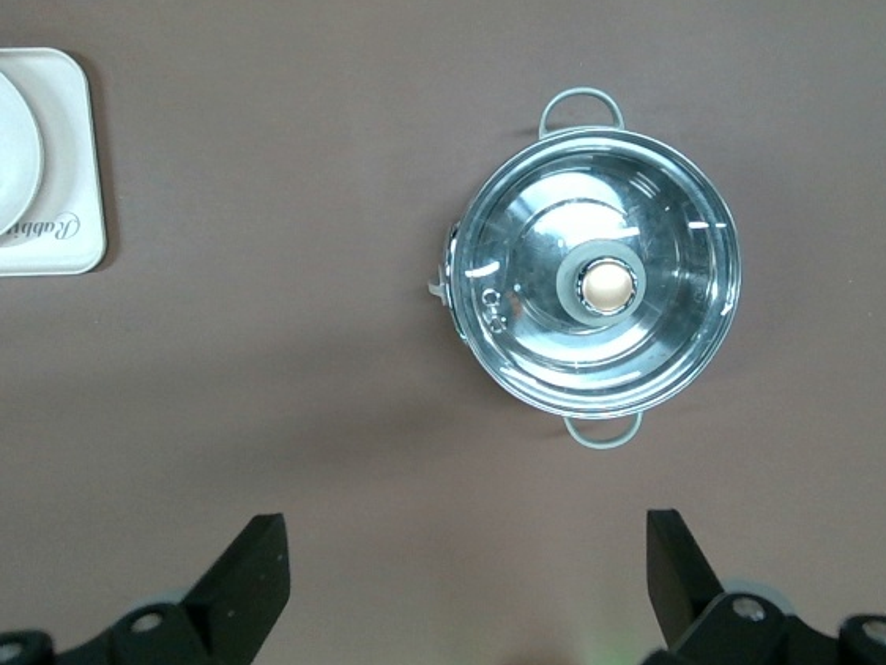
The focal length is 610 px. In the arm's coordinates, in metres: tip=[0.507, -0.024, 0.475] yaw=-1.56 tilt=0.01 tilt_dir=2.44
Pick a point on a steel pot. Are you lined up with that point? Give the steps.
Steel pot: at (587, 282)
Going straight down, the gripper lands at: (494, 316)
Offset right in the image ~ 0.070 m
Offset up in the image ~ 0.035 m
Image right, in the arm's axes = (cos(yaw), sin(yaw)) = (cos(-1.56), sin(-1.56)) = (0.011, -1.000)
Image up, in the arm's axes = (-sin(yaw), cos(yaw)) = (1.000, 0.011)
Move = offset right * image right + offset up * image up = 0.070 * (0.011, -1.000) + 0.035 * (1.000, 0.011) = (0.036, -0.070) m
New position = tip + move = (0.507, -0.024) + (0.036, -0.070) = (0.543, -0.094) m
Distance to move = sqrt(0.036**2 + (-0.070)**2) = 0.079 m
Lined up (within 0.02 m)? 0.079 >= 0.02, so no
